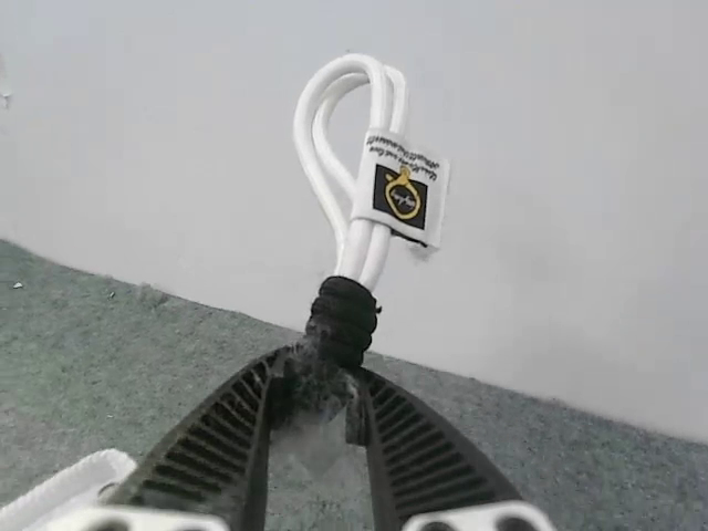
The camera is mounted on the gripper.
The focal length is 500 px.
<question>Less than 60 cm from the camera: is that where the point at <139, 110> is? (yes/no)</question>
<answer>Yes</answer>
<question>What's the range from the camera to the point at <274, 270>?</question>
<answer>46.2 cm</answer>
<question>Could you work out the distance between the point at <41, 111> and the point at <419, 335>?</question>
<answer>38.8 cm</answer>
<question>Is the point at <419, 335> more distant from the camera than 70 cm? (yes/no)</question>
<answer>No</answer>
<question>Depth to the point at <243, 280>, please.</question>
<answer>47.8 cm</answer>
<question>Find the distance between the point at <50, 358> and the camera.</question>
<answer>42.7 cm</answer>
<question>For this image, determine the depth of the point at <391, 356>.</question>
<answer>45.2 cm</answer>
